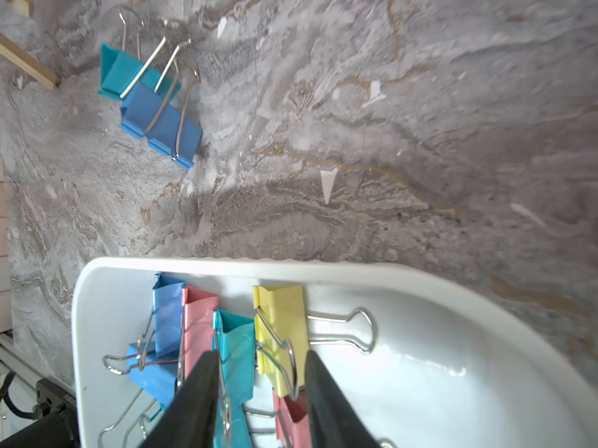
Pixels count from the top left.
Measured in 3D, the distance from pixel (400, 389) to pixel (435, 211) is 8.7 centimeters.
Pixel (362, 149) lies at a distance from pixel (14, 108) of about 52.8 centimeters.
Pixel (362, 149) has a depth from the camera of 14.2 centimeters.
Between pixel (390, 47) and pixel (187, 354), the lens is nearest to pixel (390, 47).
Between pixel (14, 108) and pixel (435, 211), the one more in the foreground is pixel (435, 211).
